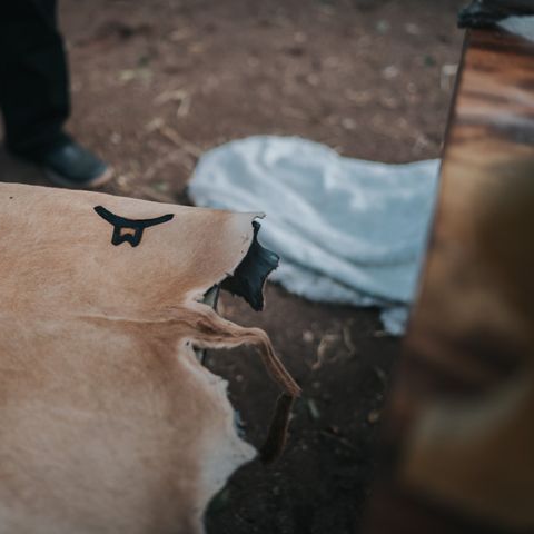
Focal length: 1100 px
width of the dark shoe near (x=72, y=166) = 0.12 m
